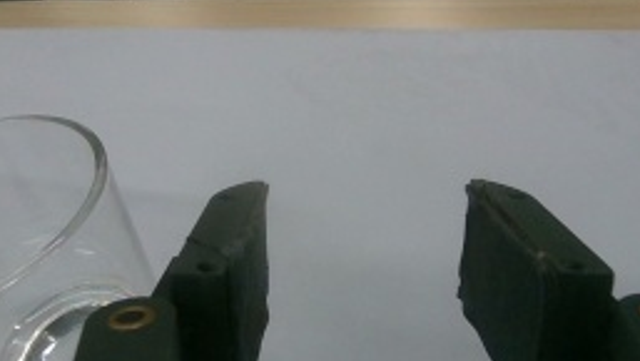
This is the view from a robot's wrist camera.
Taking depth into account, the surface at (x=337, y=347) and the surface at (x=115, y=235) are 0.09m apart.
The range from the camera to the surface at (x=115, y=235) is 0.14m.
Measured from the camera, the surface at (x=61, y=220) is 0.17m away.
